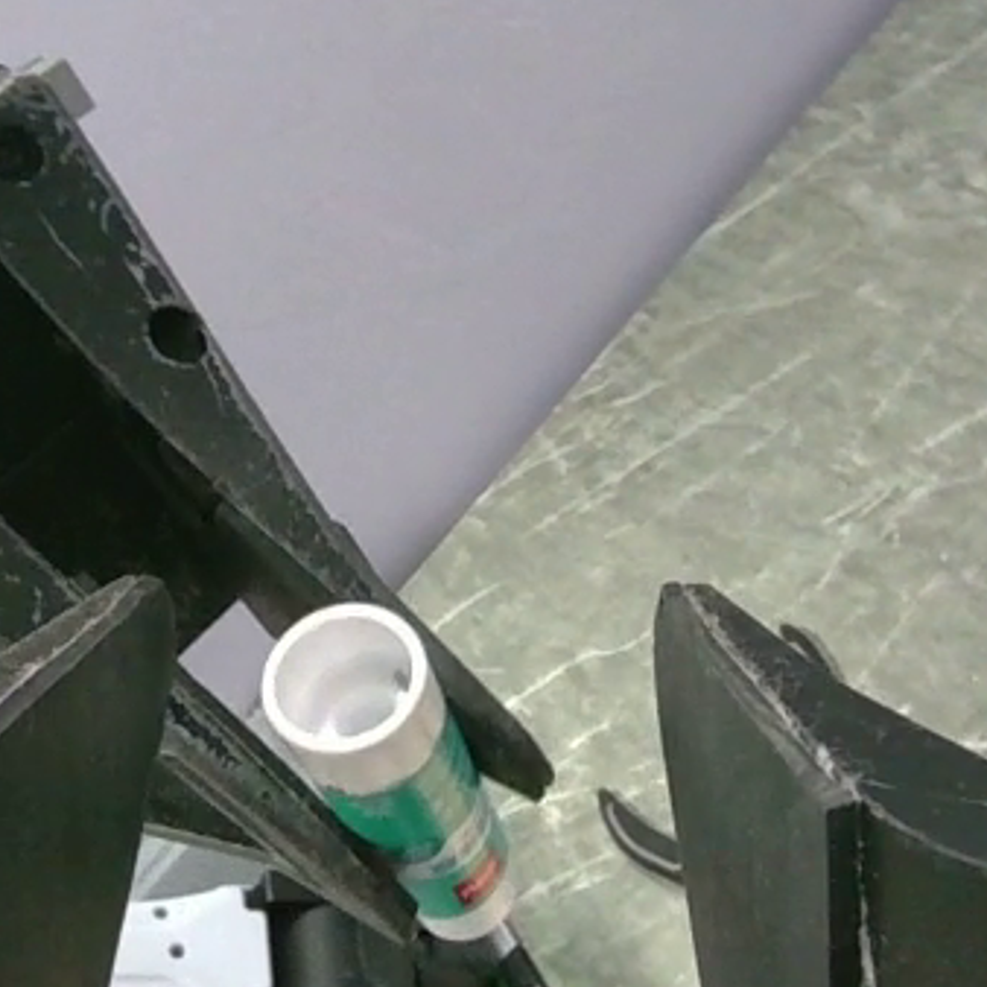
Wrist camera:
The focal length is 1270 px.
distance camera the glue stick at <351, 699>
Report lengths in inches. Looks like 6.0 in.
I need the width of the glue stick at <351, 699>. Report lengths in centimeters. Probably around 1.8 cm.
